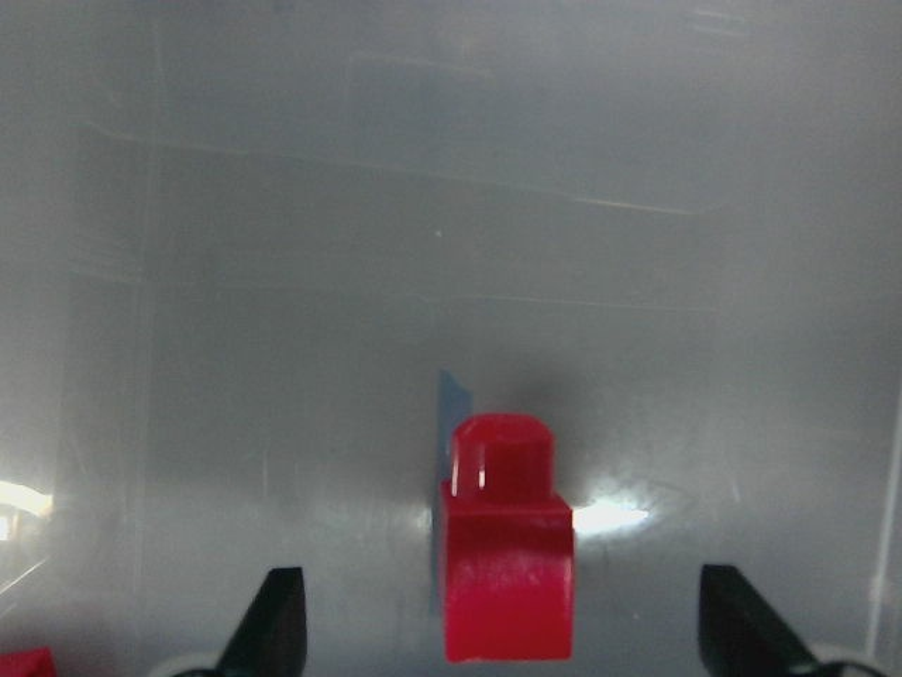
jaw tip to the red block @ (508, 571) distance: 5 millimeters
